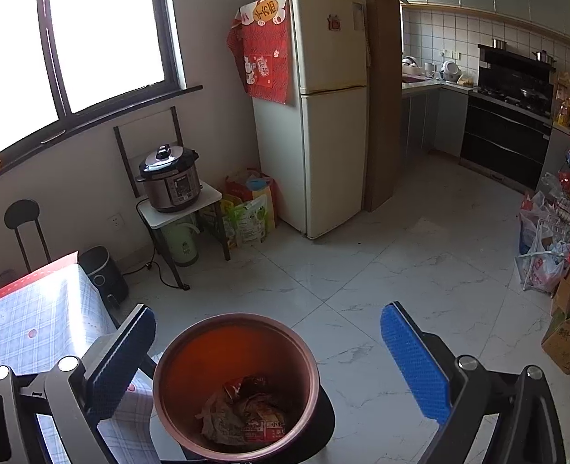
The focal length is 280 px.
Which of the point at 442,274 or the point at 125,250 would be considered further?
the point at 125,250

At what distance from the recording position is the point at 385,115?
153.0cm

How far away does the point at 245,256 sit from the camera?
1.616m

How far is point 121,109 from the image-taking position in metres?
1.156

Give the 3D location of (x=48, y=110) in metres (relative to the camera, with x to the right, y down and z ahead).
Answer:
(-1.232, -0.636, 0.973)

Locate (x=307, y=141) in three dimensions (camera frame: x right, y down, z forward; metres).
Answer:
(0.112, -0.431, 1.290)

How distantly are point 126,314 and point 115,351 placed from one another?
148.7 centimetres

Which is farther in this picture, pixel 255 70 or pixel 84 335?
pixel 255 70

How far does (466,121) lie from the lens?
216.0cm

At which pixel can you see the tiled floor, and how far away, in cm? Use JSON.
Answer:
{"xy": [403, 268], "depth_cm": 146.2}

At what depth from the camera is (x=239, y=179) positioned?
178.2 centimetres

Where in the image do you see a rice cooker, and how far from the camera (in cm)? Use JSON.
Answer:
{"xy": [170, 179], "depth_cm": 113.9}

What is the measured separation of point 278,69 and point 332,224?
0.954 m

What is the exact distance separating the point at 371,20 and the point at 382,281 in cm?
142.1

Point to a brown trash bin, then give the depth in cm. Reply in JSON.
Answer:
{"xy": [238, 382], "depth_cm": 50.5}

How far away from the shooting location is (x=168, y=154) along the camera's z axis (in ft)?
3.805

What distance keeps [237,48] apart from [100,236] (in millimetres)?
1334

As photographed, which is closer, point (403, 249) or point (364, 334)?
point (364, 334)

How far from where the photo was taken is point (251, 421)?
44.0cm

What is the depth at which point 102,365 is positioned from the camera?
0.223 feet

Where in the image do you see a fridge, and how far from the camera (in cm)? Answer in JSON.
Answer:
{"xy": [321, 113], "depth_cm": 125.0}
